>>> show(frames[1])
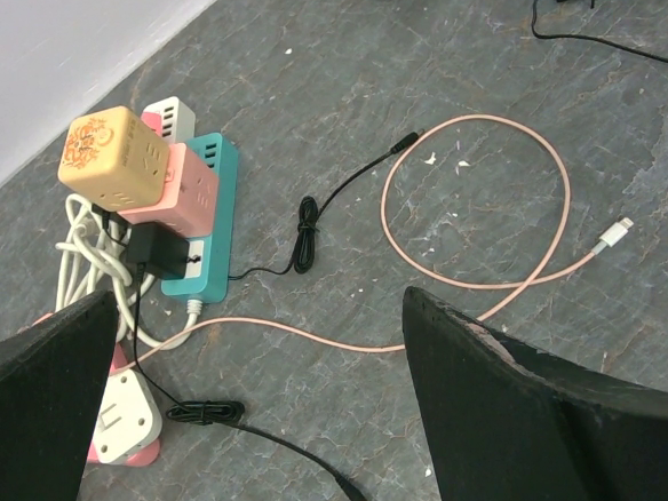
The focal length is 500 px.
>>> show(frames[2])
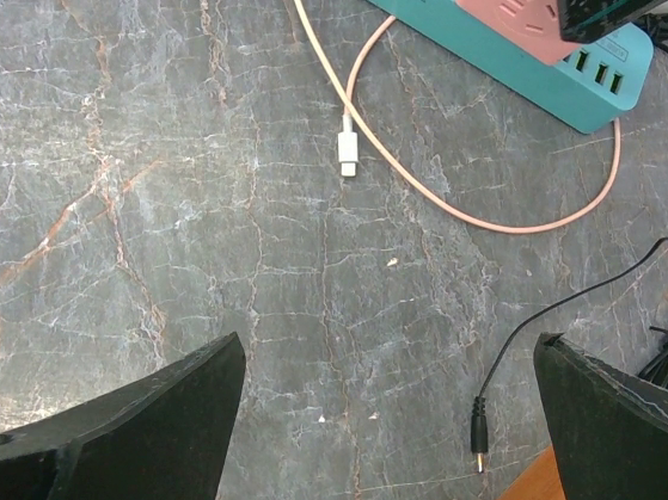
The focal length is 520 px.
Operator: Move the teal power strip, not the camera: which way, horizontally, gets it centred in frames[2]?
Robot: left
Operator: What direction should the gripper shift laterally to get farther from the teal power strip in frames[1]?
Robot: right
